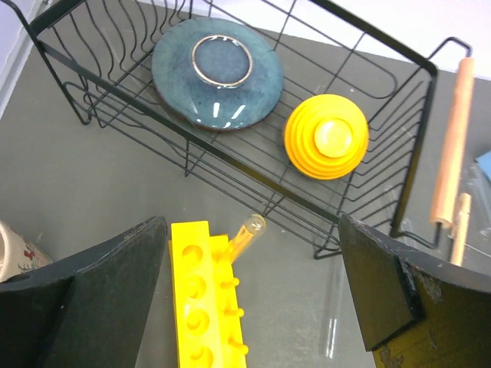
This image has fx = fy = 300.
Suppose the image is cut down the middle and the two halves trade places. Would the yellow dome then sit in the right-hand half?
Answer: No
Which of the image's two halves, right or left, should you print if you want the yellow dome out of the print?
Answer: Left
